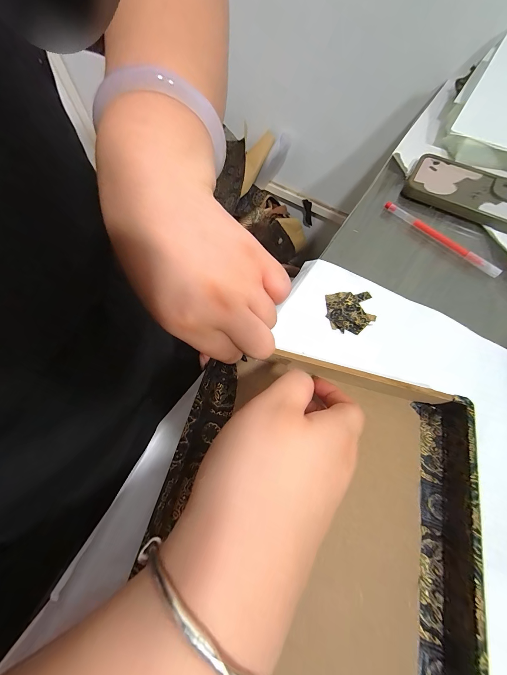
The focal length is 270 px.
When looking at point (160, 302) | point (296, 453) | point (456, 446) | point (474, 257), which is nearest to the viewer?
point (296, 453)

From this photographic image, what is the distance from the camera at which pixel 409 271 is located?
312mm

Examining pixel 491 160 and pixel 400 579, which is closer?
pixel 400 579

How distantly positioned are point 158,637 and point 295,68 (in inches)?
28.79

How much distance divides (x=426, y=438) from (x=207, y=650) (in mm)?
211

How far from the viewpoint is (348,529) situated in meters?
0.192

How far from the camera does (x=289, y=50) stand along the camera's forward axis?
0.471 meters

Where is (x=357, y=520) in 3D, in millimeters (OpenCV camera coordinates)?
(76, 133, 195)

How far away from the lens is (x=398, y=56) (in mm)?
397

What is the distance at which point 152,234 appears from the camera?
0.152 metres

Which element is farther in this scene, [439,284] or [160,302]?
[439,284]

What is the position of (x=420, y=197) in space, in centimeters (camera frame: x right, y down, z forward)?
(20.7, -17.4, 33.3)

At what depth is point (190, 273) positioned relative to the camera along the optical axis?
15.4 centimetres

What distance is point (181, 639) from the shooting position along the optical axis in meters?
0.079

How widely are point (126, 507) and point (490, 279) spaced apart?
16.27 inches

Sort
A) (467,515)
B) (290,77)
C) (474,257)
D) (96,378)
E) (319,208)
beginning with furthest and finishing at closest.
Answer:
(319,208) > (290,77) > (96,378) > (474,257) > (467,515)

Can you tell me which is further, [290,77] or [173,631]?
[290,77]

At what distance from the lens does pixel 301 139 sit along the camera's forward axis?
0.648m

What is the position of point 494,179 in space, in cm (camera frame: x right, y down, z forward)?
(30.0, -19.7, 33.4)

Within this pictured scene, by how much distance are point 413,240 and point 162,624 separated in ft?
1.253

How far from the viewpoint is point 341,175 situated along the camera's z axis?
0.680 meters

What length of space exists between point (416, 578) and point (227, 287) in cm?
23.4

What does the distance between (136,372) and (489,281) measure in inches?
17.20
